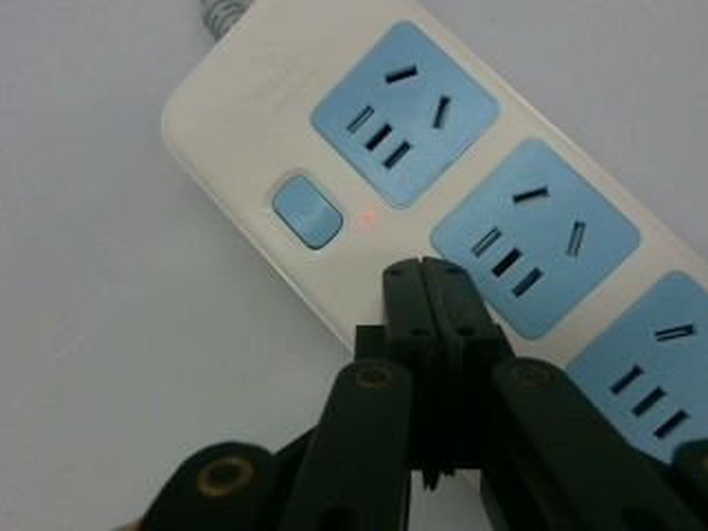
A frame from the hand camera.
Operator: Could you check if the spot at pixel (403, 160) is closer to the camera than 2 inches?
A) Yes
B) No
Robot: B
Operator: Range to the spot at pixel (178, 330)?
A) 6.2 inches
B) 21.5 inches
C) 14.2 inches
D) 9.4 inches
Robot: A
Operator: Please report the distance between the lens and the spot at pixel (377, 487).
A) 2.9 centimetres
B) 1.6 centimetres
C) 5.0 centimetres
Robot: C
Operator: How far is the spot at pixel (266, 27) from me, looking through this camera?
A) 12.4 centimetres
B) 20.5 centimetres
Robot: A
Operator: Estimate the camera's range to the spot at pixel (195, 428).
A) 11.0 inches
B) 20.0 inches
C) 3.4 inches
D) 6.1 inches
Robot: D
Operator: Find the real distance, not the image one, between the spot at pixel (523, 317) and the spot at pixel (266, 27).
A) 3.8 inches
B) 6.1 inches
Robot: A
